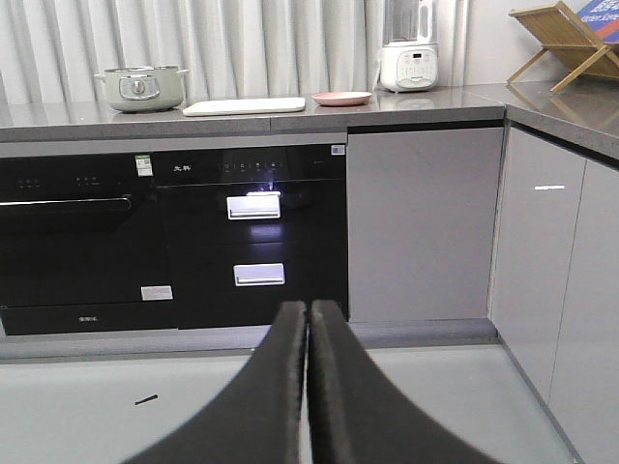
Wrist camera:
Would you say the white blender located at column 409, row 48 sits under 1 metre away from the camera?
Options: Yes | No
No
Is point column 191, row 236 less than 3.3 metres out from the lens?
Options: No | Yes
Yes
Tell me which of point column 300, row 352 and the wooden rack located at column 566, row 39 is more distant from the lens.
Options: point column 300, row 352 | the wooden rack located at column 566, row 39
the wooden rack located at column 566, row 39
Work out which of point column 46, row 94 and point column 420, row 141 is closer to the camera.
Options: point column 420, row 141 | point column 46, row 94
point column 420, row 141
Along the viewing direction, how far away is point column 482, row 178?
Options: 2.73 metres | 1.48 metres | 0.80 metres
1.48 metres
